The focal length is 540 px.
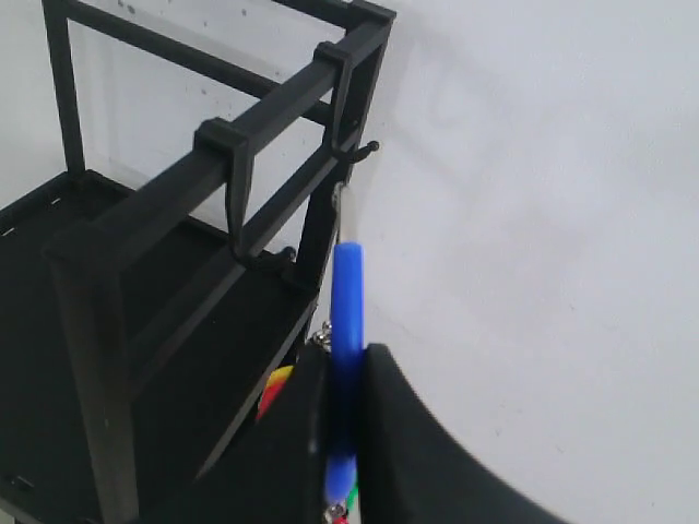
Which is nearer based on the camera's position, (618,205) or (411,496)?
(411,496)

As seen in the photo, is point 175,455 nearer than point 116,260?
No

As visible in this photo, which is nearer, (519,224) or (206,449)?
(206,449)

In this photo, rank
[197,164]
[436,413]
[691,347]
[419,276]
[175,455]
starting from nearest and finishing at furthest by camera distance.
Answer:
[197,164]
[175,455]
[691,347]
[419,276]
[436,413]

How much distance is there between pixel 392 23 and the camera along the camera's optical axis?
307 mm

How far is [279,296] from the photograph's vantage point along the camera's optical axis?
0.400m

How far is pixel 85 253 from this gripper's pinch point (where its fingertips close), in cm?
6.6

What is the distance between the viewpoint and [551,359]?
15.30 inches

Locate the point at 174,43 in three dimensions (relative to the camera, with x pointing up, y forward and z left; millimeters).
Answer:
(126, 349, 112)

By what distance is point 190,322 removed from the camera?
19.1 centimetres

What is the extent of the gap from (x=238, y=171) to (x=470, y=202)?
0.211 m

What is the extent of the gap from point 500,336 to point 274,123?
10.77 inches

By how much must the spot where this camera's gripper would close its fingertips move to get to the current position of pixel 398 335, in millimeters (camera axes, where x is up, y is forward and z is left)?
(-48, 324, -42)

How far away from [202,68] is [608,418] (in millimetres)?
373

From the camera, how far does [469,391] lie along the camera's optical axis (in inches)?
17.45

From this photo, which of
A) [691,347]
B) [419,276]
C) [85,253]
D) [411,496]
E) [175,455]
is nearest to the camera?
[411,496]

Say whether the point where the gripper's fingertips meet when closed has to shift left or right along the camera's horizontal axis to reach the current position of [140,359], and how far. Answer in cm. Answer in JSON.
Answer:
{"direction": "left", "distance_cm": 6.5}

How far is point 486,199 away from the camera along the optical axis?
0.342 metres

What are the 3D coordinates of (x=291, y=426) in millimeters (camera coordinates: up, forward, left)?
(-28, 82, 9)

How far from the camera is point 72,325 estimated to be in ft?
0.450

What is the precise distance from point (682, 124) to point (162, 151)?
36.7 cm

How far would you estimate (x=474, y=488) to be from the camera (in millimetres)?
66

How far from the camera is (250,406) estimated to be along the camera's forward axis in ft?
1.088

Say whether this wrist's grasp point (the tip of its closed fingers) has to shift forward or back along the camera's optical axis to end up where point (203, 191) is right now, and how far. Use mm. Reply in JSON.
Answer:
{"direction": "forward", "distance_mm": 39}

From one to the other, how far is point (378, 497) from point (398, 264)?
0.342 m

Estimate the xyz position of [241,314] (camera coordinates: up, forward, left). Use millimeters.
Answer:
(-53, 380, 75)

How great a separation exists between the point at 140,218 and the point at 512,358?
332 mm
